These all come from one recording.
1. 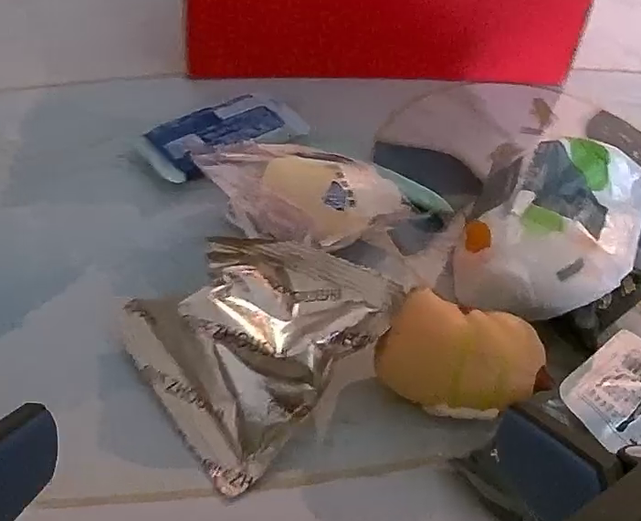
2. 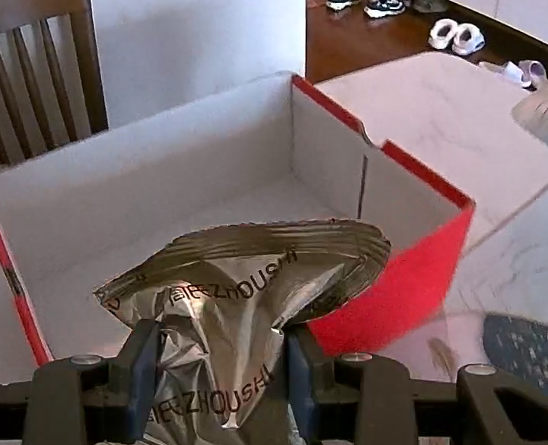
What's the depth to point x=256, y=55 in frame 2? About 144.4 cm.
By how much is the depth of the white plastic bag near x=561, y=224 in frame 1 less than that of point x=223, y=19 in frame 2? 101.9 cm.
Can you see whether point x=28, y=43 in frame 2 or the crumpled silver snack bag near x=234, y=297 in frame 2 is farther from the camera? Point x=28, y=43 in frame 2.
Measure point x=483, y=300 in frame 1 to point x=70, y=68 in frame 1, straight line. About 32.0 cm.
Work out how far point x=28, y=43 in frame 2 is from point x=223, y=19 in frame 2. About 49.5 cm.
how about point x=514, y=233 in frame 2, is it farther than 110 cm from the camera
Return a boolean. False
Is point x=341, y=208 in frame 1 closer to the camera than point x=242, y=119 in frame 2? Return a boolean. True
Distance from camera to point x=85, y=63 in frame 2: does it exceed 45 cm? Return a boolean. True
